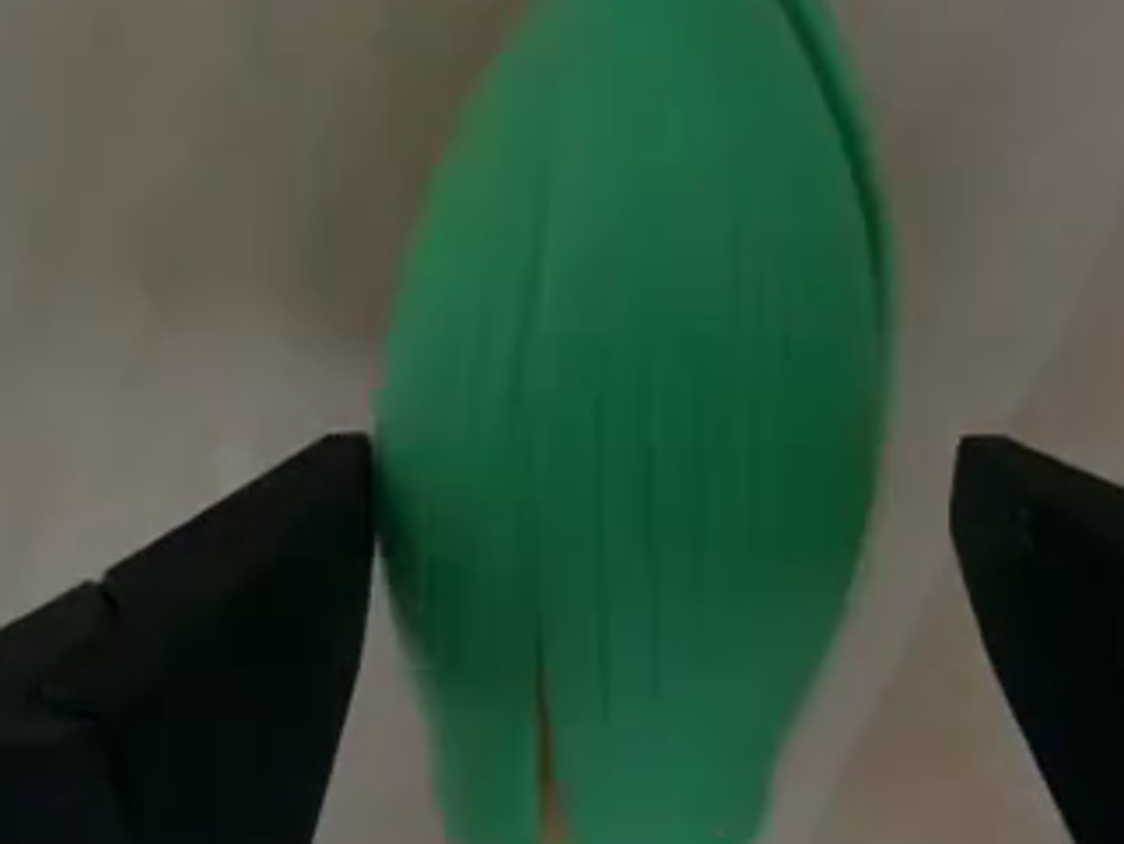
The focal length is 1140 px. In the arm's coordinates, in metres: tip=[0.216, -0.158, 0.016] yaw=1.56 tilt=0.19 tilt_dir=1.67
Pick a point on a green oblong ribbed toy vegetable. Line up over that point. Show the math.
Green oblong ribbed toy vegetable: at (646, 376)
Spot straight below the gripper: (670, 500)
Error right in the image ≈ -0.005 m
Error up in the image ≈ 0.018 m
Image right, in the arm's axes = (cos(yaw), sin(yaw)) = (cos(1.56), sin(1.56)) = (0.011, 1.000)
Image up, in the arm's axes = (-sin(yaw), cos(yaw)) = (-1.000, 0.011)
Move = error right × image right + error up × image up = -0.005 × (0.011, 1.000) + 0.018 × (-1.000, 0.011) = (-0.018, -0.005) m
Target = tip + move = (0.216, -0.158) + (-0.018, -0.005) = (0.198, -0.163) m
Distance to move = √((-0.018)² + (-0.005)²) = 0.019 m
Lined up already (within 0.02 m)? 0.019 < 0.02, so yes
